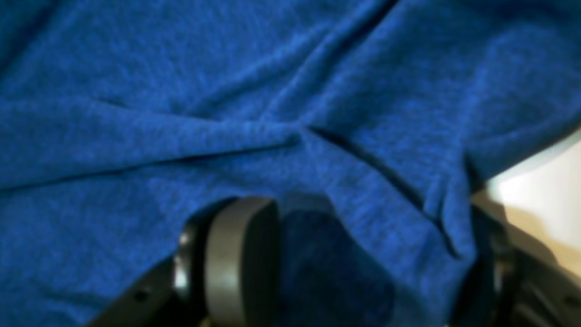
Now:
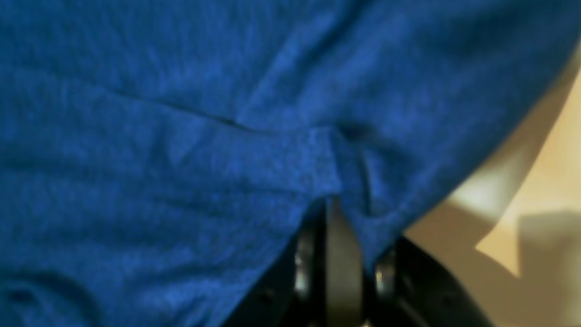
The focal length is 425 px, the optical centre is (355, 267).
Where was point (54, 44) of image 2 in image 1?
[130, 184]
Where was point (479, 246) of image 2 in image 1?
out of view
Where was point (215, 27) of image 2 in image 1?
[276, 159]
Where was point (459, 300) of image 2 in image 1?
on the gripper
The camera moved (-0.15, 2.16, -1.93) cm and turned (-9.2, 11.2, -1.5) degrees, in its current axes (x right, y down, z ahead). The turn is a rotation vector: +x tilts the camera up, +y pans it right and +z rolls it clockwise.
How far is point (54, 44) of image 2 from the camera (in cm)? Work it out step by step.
Match in image 1: (130, 184)
Lens distortion: small
With the camera's turn undone = (130, 184) rotated by (9.2, -11.2, 1.5) degrees = (-3, 84)
Shift in x = -3 − 54 = -57 px
Pixels from centre = -3 − 355 = -358 px
Depth = (focal length × move right − pixels from centre × move ahead) ÷ shift = (425 × (-0.15) − (-358) × (-1.93)) ÷ (-57) = (-63.75 − 690.94) ÷ (-57) = -754.69 ÷ (-57) = 13.2 cm
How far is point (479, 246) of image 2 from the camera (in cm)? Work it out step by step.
Match in image 1: out of view, so can't triangulate
Estimated depth ≈ 13.7 cm
